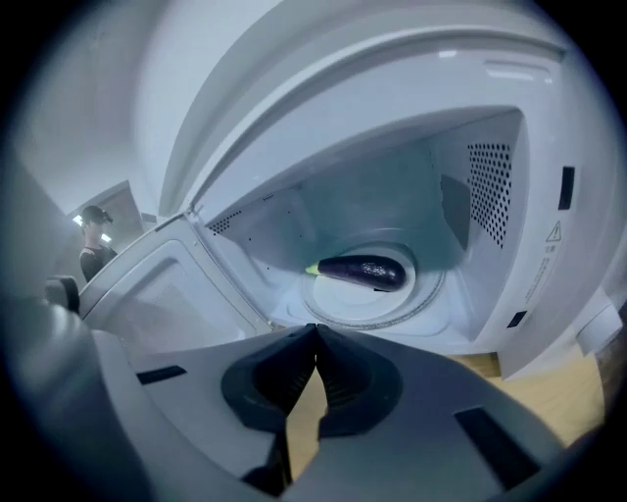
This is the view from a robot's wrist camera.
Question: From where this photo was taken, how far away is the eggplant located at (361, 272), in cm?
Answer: 19.9 cm.

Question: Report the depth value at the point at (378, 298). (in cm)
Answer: 19.7 cm.

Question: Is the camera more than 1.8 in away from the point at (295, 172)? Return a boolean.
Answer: True

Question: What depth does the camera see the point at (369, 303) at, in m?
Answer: 0.197 m.

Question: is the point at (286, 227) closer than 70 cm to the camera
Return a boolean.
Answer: True

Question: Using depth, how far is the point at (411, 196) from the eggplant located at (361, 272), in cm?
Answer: 18.9 cm.

